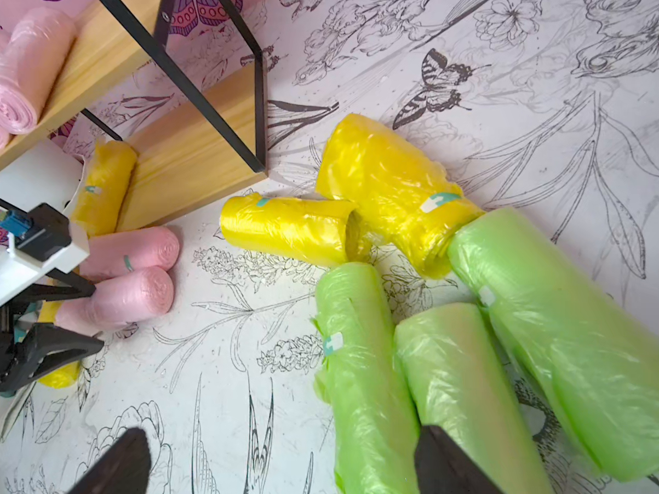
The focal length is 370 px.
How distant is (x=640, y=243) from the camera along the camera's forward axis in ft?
0.809

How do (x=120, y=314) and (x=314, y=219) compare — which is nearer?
(x=314, y=219)

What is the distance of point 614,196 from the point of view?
0.263 m

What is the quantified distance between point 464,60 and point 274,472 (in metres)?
0.368

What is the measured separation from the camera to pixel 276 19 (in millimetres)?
540

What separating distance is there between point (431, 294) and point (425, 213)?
0.196 ft

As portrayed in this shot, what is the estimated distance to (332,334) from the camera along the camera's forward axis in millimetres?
253

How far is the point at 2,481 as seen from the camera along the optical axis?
390 millimetres

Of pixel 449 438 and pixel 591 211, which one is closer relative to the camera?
pixel 449 438

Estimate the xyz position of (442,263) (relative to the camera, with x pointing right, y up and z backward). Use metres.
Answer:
(0.075, -0.010, -0.266)

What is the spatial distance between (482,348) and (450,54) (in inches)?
10.79

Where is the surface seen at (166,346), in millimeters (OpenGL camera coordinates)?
(-172, -97, -370)

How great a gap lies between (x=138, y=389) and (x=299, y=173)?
269 mm

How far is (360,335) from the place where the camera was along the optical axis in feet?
0.799

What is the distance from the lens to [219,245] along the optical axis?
0.398 meters

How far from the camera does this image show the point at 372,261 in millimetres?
312

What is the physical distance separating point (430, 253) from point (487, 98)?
0.521ft

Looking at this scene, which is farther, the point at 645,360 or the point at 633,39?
the point at 633,39

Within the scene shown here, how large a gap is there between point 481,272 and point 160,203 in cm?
39.1

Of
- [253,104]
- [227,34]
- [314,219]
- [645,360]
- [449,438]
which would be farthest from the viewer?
[227,34]

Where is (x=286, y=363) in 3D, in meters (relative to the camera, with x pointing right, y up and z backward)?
(-0.038, -0.090, -0.306)

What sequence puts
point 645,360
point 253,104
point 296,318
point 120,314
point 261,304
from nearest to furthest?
1. point 645,360
2. point 296,318
3. point 261,304
4. point 120,314
5. point 253,104

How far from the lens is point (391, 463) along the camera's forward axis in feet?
0.684
